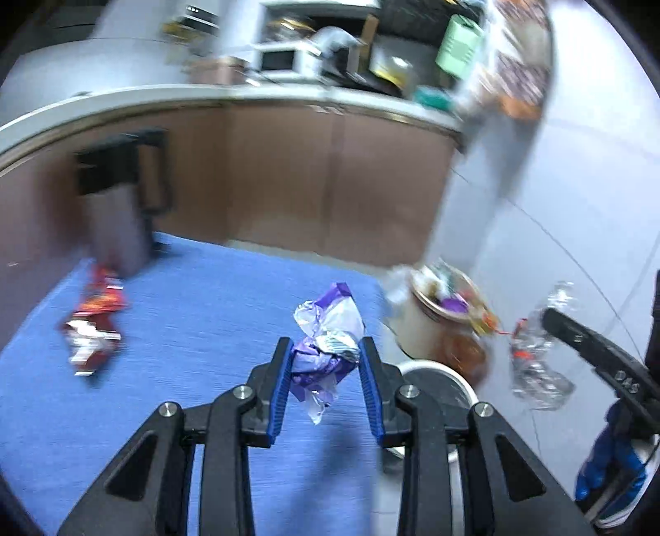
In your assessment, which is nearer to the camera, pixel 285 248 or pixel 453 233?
pixel 453 233

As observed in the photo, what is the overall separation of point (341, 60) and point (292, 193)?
2.640 feet

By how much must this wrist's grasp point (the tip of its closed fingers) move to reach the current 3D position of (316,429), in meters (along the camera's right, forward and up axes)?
(-0.010, 0.086, -0.112)

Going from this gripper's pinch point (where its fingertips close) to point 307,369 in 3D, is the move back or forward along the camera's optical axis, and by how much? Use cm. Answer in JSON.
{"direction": "back", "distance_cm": 1.8}

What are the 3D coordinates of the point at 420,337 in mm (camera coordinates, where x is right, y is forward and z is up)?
(307, 779, -197)

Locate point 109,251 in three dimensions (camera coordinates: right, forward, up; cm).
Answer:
(-36.0, 30.5, 4.4)

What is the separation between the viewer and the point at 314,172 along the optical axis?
0.921m

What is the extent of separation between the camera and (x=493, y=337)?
2.081 feet

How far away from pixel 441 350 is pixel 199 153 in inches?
40.11

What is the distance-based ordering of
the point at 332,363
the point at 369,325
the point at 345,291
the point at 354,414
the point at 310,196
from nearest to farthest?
1. the point at 332,363
2. the point at 345,291
3. the point at 354,414
4. the point at 369,325
5. the point at 310,196

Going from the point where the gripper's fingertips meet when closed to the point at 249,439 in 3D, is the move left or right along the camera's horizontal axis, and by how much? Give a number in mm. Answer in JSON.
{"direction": "left", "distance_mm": 24}

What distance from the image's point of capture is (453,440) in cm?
6.2

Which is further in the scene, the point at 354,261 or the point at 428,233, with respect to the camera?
the point at 354,261

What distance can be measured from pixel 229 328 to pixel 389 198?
829 millimetres

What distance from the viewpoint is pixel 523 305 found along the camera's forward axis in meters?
0.525

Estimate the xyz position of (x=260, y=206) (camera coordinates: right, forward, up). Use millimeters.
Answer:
(-283, 1039, 307)

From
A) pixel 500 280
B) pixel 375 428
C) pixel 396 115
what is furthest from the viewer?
pixel 396 115

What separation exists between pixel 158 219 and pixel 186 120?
1.062ft

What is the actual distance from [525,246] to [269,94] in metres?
0.991

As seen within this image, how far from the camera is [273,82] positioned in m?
0.824

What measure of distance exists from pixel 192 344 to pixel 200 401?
0.080 m

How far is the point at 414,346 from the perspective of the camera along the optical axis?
2.667 ft

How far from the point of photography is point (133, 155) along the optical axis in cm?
27.3

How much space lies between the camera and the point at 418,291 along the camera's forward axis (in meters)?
0.722

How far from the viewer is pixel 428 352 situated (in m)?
0.781

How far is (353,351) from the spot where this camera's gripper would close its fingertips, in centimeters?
1.9

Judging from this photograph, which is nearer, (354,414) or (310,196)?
(354,414)
